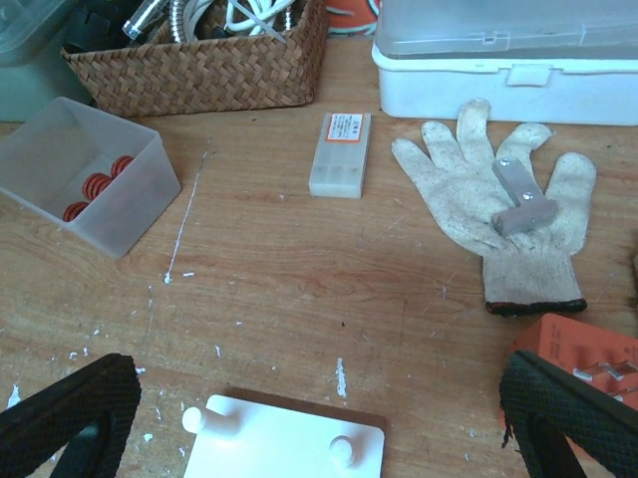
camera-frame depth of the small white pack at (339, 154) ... 37 centimetres
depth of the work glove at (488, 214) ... 33 centimetres
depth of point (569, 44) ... 31 centimetres
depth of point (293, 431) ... 25 centimetres
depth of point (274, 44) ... 36 centimetres
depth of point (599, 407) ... 6 centimetres
